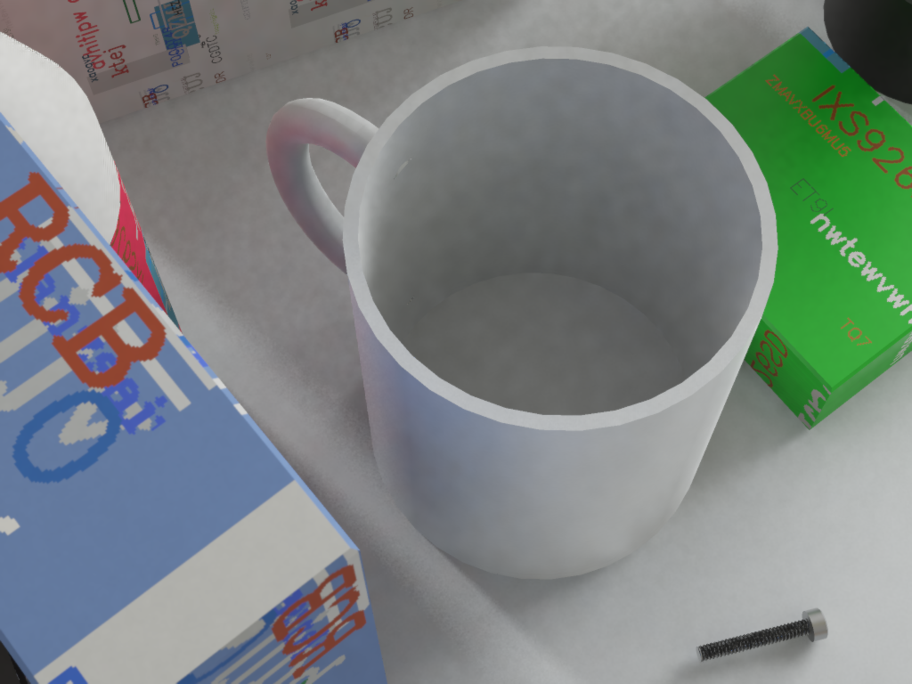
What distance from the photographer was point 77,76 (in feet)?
1.350

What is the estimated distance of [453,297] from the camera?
408 millimetres

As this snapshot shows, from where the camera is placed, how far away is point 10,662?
14.25 inches

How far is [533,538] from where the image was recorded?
35.0cm

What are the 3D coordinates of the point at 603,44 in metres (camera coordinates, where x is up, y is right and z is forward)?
(0.086, 0.042, 0.445)

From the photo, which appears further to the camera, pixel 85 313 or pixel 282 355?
pixel 282 355

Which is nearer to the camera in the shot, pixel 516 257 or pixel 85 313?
pixel 85 313

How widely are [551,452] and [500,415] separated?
16 mm

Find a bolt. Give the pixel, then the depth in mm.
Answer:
(769, 636), 370 mm

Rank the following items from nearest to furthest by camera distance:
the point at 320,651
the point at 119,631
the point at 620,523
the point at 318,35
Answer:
the point at 119,631
the point at 320,651
the point at 620,523
the point at 318,35

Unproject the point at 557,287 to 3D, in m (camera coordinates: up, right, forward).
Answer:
(0.014, 0.027, 0.409)

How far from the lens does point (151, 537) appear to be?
19.0 centimetres

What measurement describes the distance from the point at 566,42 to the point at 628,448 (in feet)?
0.587

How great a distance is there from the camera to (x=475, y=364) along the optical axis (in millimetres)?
400

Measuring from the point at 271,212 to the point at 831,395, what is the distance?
157mm

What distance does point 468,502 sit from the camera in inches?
13.31

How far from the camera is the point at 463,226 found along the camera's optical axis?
37.7cm
